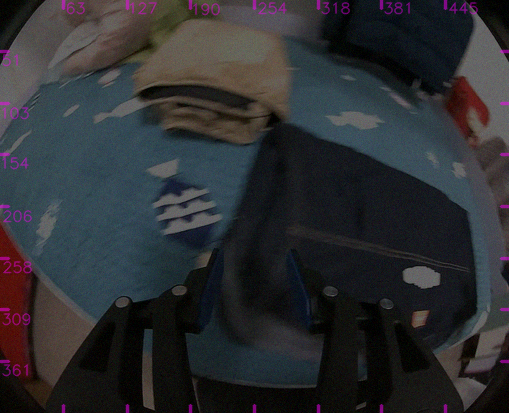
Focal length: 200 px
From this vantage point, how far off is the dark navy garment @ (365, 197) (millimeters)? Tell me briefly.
The dark navy garment @ (365, 197) sits about 268mm away.
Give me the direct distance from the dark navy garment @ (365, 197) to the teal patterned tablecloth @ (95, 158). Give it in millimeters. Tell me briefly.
Approximately 448mm.
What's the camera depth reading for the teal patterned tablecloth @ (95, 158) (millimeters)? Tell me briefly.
Roughly 243mm from the viewpoint.
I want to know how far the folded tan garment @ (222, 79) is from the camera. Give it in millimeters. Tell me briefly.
Maybe 230mm.
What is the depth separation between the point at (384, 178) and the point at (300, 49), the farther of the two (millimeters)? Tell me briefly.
Depth difference is 309mm.
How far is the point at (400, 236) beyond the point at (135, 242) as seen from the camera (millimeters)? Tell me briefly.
Roughly 45mm farther from the camera.
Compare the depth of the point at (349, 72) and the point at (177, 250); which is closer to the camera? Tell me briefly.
The nearer one is the point at (177, 250).
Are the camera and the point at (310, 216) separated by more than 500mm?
no
